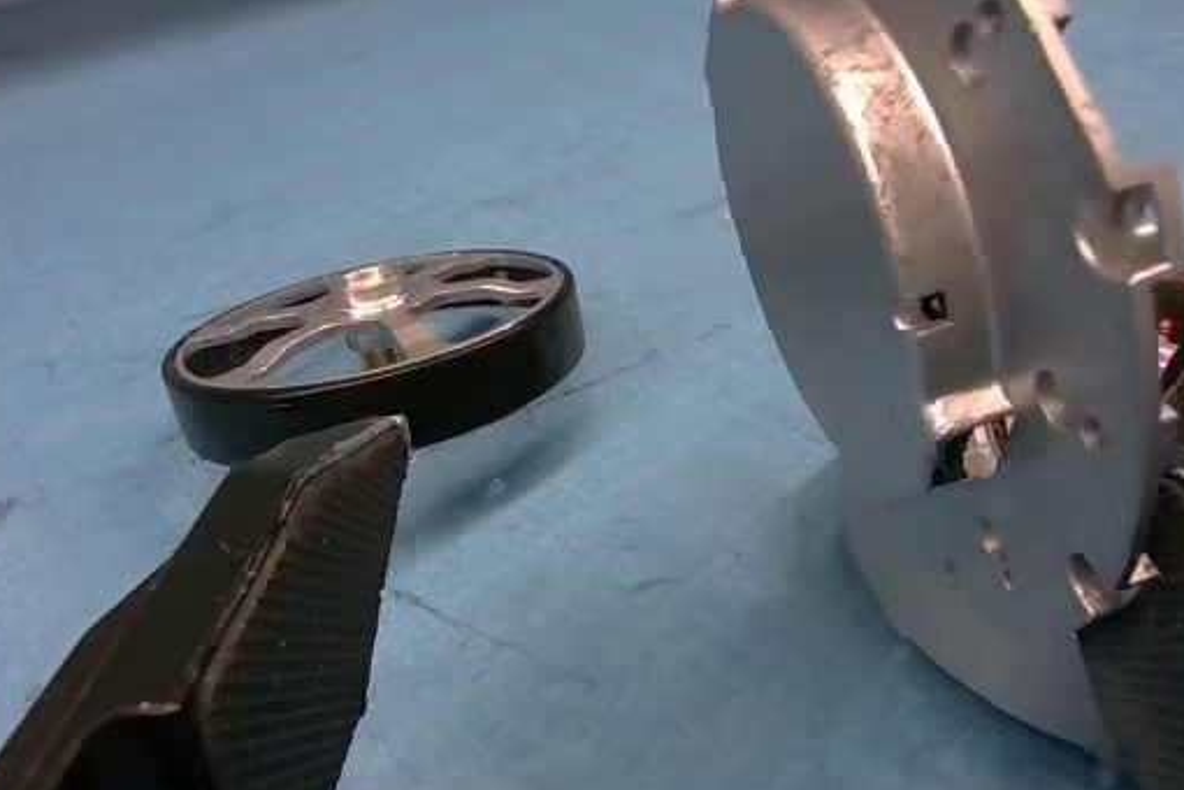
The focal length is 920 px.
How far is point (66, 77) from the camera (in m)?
0.397
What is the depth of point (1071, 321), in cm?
7.5
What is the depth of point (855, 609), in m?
0.159
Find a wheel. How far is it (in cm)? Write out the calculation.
Location: (444, 342)
Edge pixels: (166, 382), (581, 330)
Size in pixels = sqrt((581 - 166)^2 + (382 - 330)^2) = 418 px
True size: about 7.9 cm
Distance from the camera = focal length * true size / size in pixels = 920 * 7.9 / 418 = 17.4 cm
